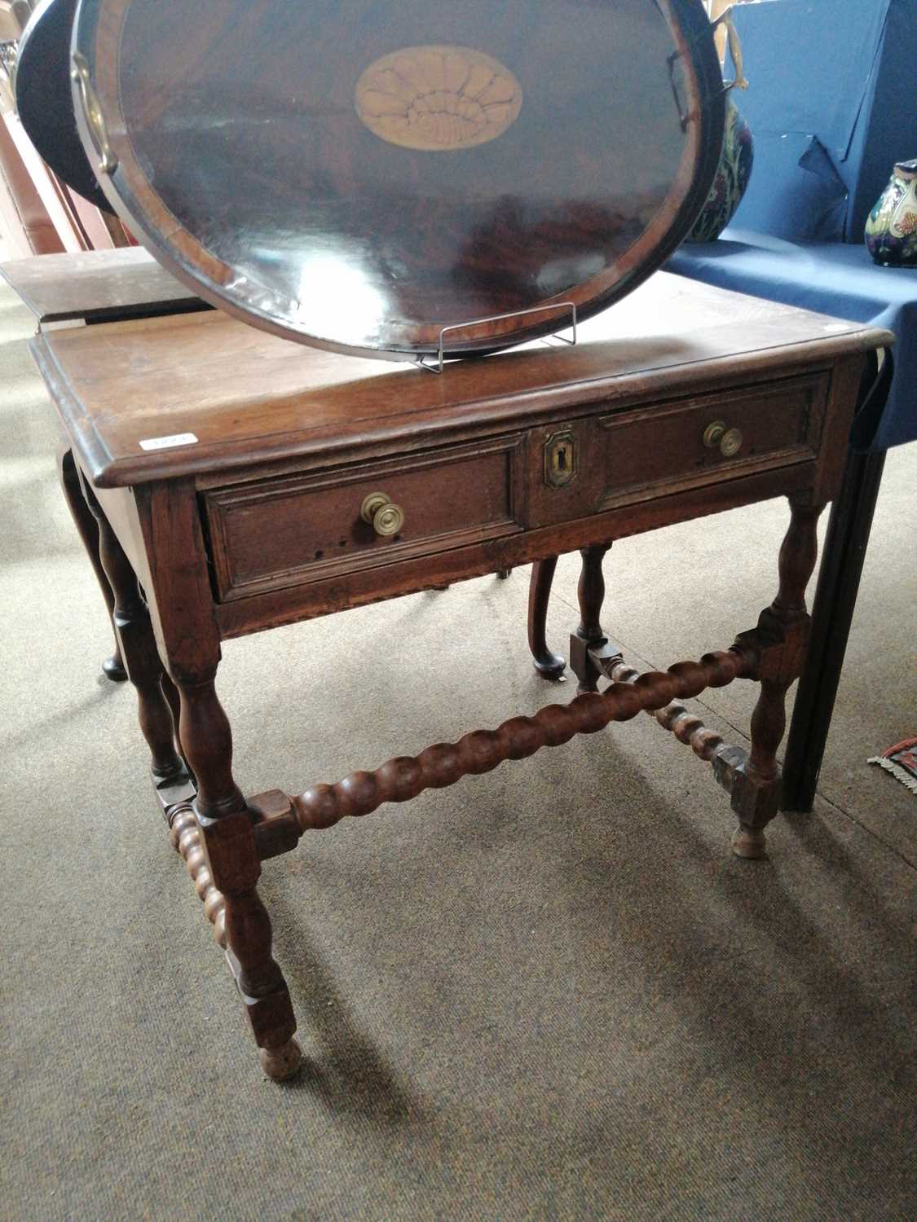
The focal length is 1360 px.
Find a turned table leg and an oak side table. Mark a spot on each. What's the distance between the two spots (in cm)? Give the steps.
Turned table leg: pixel (212, 767), depth ≈ 145.8 cm
Oak side table: pixel (423, 511), depth ≈ 140.3 cm
Difference across the image ≈ 35.4 cm
Depth difference = 145.8 - 140.3 = 5.5 cm
Total distance = sqrt(difference across the image^2 + depth difference^2) = sqrt(35.4^2 + 5.5^2) = 35.8 cm
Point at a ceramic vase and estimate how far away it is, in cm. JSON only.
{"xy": [726, 178], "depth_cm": 190.0}
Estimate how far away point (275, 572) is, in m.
1.36
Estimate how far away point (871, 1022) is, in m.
1.67
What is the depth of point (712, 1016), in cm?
168.8
